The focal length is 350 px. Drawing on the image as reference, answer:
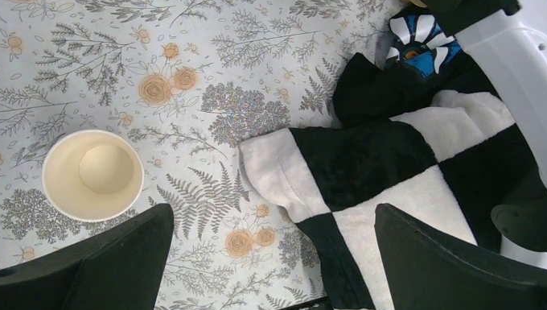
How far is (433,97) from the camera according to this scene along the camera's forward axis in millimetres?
543

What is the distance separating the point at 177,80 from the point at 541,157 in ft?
1.358

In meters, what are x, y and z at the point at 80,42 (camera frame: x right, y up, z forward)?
(-0.233, 0.136, 0.422)

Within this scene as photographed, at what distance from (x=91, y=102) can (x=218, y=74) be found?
163 millimetres

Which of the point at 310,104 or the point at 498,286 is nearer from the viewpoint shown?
the point at 498,286

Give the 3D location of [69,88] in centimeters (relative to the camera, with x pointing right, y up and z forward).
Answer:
(-24.5, 7.9, 41.9)

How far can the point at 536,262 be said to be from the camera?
0.382 metres

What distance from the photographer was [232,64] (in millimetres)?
486

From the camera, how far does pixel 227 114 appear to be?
0.486 metres

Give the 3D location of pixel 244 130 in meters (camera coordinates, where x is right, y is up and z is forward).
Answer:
(-0.040, 0.035, 0.495)

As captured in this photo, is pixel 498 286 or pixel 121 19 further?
pixel 121 19

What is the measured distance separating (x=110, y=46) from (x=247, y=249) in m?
0.324

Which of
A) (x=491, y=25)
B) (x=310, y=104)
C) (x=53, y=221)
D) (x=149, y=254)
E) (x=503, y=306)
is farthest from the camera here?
(x=310, y=104)

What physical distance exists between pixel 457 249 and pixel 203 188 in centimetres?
41.3

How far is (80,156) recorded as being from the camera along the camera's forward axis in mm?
357

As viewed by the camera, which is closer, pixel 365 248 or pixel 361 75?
pixel 365 248

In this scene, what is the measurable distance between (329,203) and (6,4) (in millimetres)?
438

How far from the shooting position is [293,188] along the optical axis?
0.451 m

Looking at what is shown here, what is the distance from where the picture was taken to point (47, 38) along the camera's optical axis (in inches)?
16.16

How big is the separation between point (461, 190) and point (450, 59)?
0.229 metres

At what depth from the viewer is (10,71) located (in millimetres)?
399

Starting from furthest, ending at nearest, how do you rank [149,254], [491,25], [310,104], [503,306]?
[310,104] > [491,25] > [149,254] > [503,306]

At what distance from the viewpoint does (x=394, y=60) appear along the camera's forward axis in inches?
20.99
